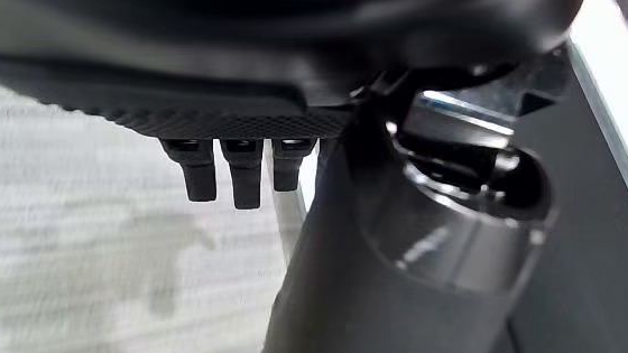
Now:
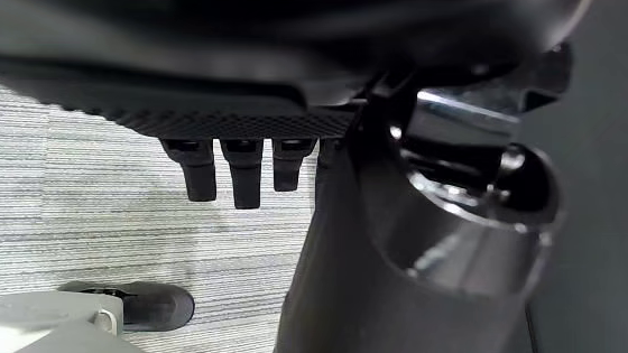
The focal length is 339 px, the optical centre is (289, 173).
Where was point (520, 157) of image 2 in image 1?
on the gripper
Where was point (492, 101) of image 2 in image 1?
moved
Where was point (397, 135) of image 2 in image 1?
moved
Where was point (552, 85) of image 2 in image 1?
on the gripper
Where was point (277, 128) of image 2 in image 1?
on the gripper
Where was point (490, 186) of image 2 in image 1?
on the gripper
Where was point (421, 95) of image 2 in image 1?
moved
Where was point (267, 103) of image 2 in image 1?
on the gripper
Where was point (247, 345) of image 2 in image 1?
out of view
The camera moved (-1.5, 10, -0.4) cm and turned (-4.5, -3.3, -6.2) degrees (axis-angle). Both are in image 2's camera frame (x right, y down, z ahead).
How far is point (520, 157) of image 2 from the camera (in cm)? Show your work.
Match in image 1: it moves with the camera, so can't triangulate
Depth ≈ 6.8 cm
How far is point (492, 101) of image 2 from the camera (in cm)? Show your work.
Match in image 1: it moved, so can't triangulate
Depth ≈ 6.3 cm
